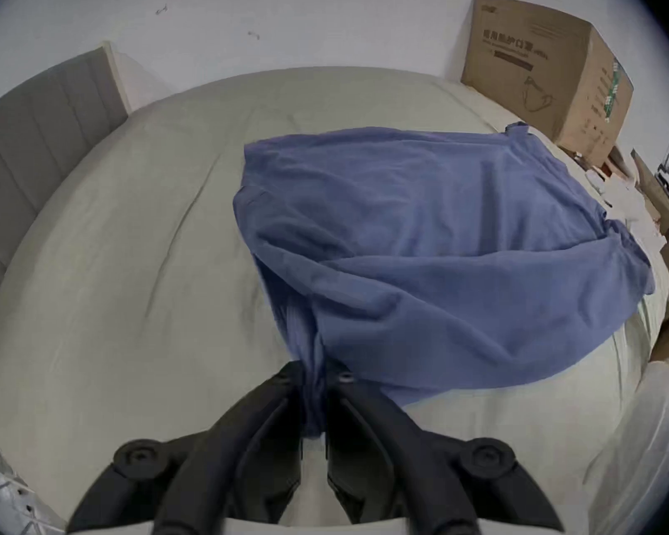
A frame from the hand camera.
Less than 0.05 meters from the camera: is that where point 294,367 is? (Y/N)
N
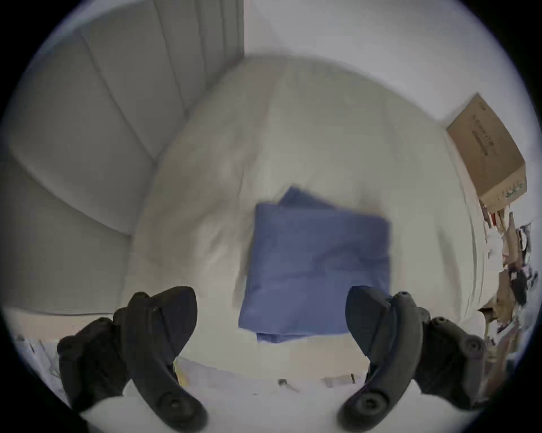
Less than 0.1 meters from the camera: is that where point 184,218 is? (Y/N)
N
